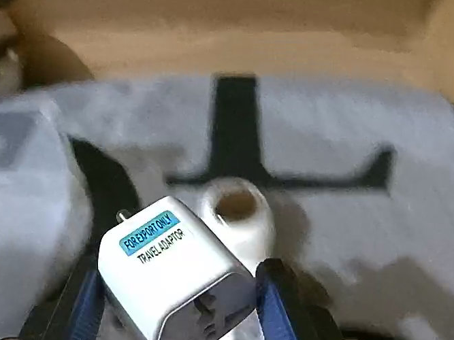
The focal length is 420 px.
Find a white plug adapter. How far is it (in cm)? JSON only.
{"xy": [171, 277], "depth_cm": 9.9}
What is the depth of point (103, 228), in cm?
27.8
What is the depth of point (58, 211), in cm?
29.1
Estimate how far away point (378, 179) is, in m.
0.284
